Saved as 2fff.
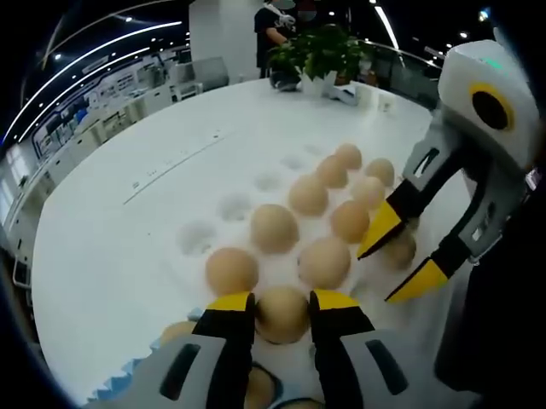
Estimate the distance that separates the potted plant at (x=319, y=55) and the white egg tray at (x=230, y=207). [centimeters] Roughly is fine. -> 62
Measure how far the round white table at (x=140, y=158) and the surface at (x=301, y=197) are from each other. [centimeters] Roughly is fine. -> 40
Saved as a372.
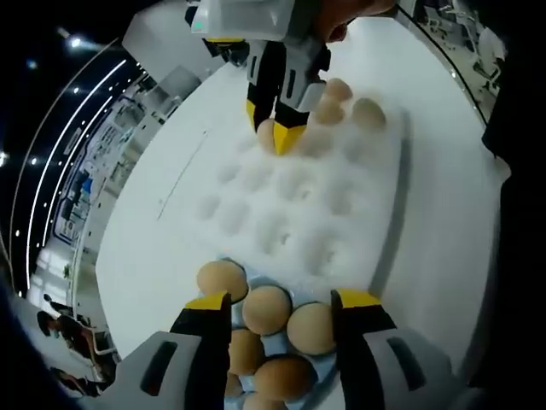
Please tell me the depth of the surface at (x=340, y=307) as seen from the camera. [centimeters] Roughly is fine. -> 9
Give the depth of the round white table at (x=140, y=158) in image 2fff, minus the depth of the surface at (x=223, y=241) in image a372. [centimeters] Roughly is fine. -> 15
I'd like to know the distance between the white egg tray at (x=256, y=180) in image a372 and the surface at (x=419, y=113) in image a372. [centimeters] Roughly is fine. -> 26
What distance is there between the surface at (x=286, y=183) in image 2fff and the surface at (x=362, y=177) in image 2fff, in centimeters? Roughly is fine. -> 10
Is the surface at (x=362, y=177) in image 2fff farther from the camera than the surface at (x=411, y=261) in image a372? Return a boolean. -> True
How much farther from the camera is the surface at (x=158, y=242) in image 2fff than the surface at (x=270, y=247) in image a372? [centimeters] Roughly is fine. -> 3
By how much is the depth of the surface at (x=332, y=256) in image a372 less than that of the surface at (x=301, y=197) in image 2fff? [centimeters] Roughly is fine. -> 4
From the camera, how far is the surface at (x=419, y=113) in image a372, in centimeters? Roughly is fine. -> 18
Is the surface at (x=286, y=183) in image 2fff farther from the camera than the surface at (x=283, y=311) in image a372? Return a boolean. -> True
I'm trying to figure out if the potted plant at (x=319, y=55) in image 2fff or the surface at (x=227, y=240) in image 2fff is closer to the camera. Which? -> surface at (x=227, y=240) in image 2fff
